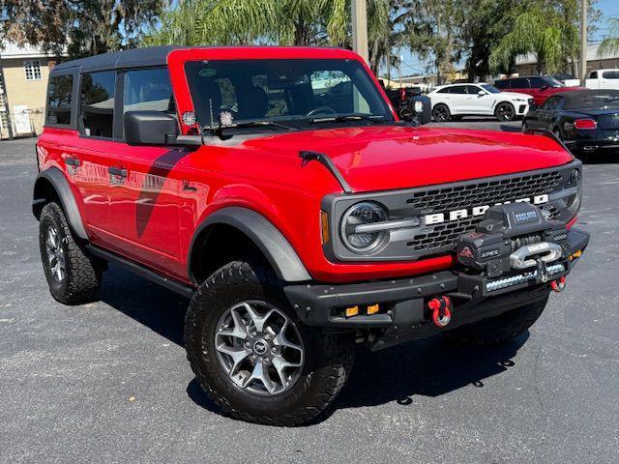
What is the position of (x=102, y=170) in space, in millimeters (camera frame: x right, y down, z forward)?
(-1457, -431, 5078)

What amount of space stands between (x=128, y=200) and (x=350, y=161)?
1962 millimetres

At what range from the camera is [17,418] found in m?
3.98

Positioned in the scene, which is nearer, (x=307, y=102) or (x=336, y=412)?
(x=336, y=412)

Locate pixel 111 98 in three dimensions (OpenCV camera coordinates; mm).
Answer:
(-1434, -971, 5242)

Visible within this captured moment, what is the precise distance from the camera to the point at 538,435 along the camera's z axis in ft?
11.8

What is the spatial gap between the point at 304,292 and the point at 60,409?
1751 millimetres

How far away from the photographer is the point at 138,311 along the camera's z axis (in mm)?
5969

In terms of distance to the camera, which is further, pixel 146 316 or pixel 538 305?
pixel 146 316

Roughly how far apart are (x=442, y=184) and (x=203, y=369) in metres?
1.63

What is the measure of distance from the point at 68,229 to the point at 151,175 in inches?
70.2

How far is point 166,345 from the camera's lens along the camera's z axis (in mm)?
5078

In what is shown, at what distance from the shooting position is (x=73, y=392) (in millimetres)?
4301

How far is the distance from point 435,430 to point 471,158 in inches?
54.9

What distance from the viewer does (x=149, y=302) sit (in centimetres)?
625

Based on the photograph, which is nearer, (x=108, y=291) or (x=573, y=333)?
(x=573, y=333)

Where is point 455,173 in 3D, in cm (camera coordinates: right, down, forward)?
(69, -28, 344)

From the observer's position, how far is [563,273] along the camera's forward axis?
366 centimetres

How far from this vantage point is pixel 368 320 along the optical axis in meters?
3.27

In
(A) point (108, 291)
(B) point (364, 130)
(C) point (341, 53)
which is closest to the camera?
(B) point (364, 130)

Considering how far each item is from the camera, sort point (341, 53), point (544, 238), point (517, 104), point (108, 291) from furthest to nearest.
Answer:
point (517, 104), point (108, 291), point (341, 53), point (544, 238)

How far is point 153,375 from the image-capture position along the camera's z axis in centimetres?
453

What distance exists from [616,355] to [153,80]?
11.4ft
